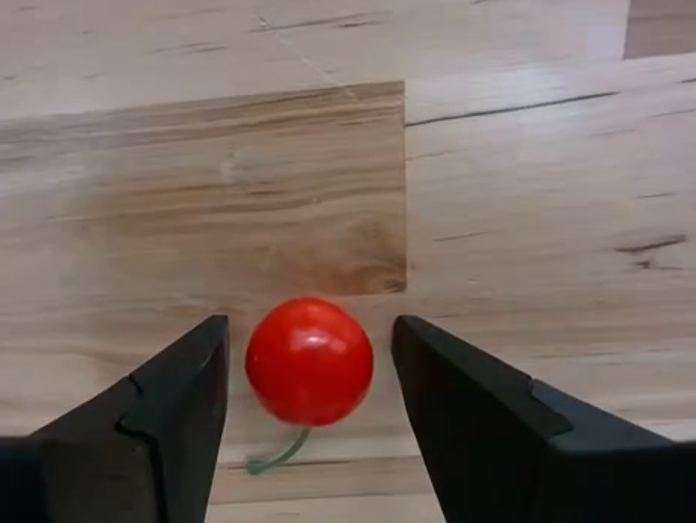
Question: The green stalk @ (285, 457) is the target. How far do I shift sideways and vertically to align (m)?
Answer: Left by 0.009 m; down by 0.034 m.

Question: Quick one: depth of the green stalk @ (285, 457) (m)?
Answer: 0.122 m.

